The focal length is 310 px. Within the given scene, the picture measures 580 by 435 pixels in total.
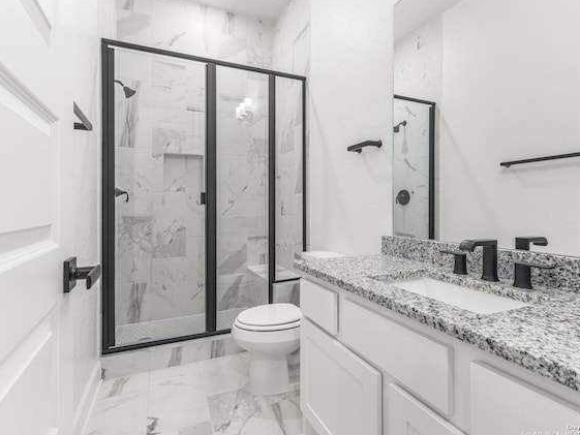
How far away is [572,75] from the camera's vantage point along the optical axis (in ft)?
3.12

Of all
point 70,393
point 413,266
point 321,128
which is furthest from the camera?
point 321,128

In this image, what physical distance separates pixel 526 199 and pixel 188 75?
243cm

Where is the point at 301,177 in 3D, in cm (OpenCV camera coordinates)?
(9, -32, 249)

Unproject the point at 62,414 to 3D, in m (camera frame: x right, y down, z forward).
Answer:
(-0.51, 0.44, 0.67)

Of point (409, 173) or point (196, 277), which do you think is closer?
point (409, 173)

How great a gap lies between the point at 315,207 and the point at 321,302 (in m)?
1.25

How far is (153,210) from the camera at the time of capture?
2442 millimetres

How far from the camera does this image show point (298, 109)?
8.21 feet

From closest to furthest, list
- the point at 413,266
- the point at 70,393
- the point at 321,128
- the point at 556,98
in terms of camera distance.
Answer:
the point at 70,393
the point at 556,98
the point at 413,266
the point at 321,128

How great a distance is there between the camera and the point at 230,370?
80.0 inches

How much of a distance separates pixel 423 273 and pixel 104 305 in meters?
1.87

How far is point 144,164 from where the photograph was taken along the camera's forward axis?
2456mm

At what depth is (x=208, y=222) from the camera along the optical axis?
231 centimetres

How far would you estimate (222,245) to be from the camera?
2593 millimetres

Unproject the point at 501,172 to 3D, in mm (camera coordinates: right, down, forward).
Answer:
(756, -163, 1139)

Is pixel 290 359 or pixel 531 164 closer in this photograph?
pixel 531 164

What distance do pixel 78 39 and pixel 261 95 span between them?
58.9 inches

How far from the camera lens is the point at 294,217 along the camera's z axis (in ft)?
8.33

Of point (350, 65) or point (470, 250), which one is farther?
point (350, 65)

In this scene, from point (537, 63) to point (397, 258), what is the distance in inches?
35.1

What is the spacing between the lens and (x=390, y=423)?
34.8 inches

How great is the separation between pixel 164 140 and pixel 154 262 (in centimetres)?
102
